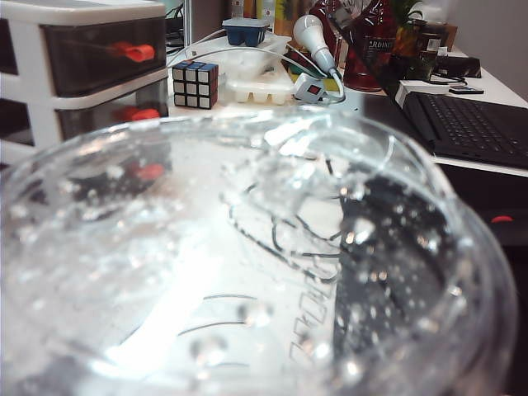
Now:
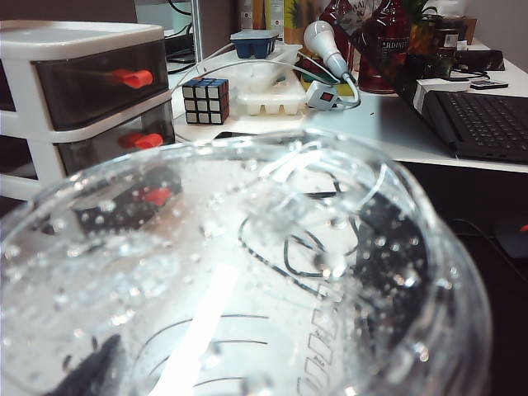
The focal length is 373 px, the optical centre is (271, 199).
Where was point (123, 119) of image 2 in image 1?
[123, 91]
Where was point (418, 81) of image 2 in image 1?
[401, 81]
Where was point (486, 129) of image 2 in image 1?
[462, 130]
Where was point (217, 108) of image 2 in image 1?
[206, 92]
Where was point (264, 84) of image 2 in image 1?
[253, 72]
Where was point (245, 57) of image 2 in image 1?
[236, 44]
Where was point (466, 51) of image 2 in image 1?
[446, 57]
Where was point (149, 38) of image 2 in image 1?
[151, 14]
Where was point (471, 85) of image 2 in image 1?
[450, 89]
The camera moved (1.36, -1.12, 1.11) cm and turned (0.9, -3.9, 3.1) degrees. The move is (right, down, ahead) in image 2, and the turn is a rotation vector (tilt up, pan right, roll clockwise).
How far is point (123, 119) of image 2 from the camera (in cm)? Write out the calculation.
In image 1: (123, 91)
Lens distortion: small
Without the rotation = (123, 91) rotated by (-0.9, 3.9, -3.1) degrees = (147, 107)
Disparity in x = 147 - 123 = 24 px
Pixels from centre = 147 - 271 = -124 px
Depth = (focal length * move right - pixels from centre * move ahead) / disparity = (373 * 1.36 - (-124) * 1.11) / 24 = (507.28 - (-137.64)) / 24 = 644.92 / 24 = 26.9 cm
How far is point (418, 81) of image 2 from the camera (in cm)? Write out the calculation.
In image 1: (401, 81)
Lens distortion: small
Without the rotation = (401, 81) rotated by (-0.9, 3.9, -3.1) degrees = (423, 77)
Disparity in x = 423 - 418 = 5 px, too small to triangulate
Depth ~ 74.2 cm
